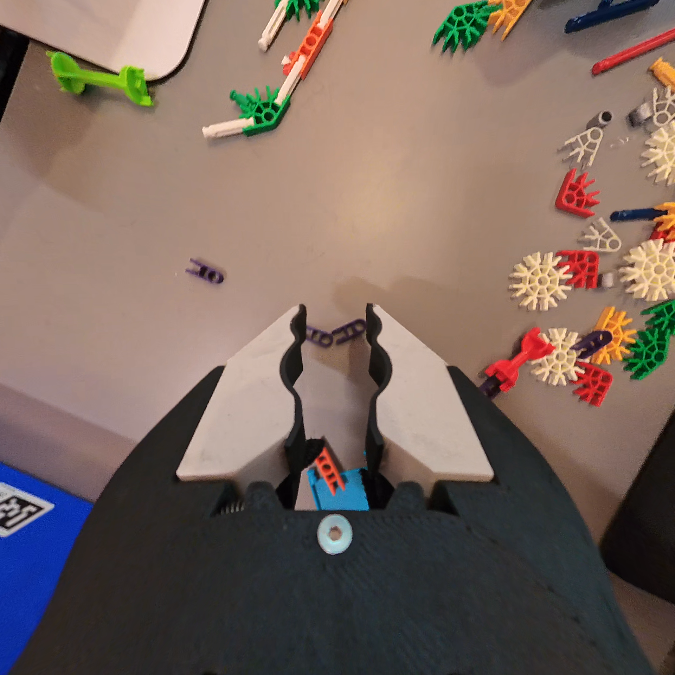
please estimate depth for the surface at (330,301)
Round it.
Roughly 20 centimeters.

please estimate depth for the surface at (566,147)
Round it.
Roughly 19 centimeters.

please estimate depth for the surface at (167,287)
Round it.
Roughly 20 centimeters.

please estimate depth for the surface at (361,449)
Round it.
Roughly 20 centimeters.

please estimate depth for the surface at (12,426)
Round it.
Roughly 20 centimeters.

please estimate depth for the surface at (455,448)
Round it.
Roughly 7 centimeters.

